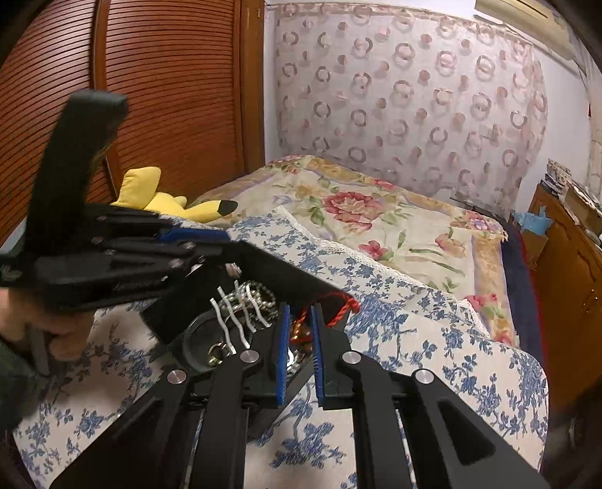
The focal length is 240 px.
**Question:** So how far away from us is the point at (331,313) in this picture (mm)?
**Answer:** Estimated at 192 mm.

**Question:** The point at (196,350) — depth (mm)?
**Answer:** 191 mm.

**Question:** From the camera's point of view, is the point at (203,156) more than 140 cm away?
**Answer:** no

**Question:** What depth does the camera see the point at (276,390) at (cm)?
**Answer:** Depth: 6.6 cm.

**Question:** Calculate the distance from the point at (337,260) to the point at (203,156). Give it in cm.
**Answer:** approx 78.9 cm

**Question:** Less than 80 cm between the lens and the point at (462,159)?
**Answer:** no

